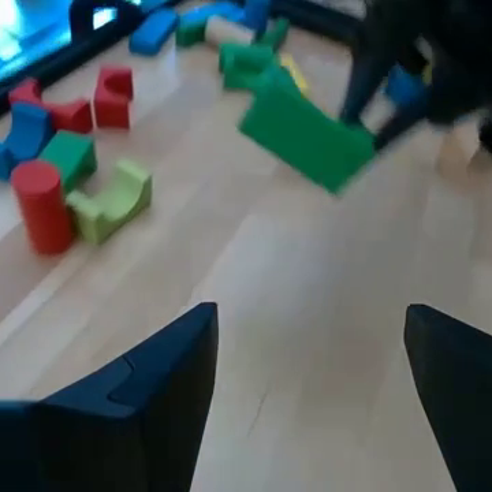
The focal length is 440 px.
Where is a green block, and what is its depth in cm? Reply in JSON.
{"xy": [325, 149], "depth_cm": 20.9}
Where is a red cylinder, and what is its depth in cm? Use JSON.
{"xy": [36, 183], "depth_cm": 27.2}
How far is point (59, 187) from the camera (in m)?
0.280
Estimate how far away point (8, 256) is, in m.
0.303
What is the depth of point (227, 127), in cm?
43.7
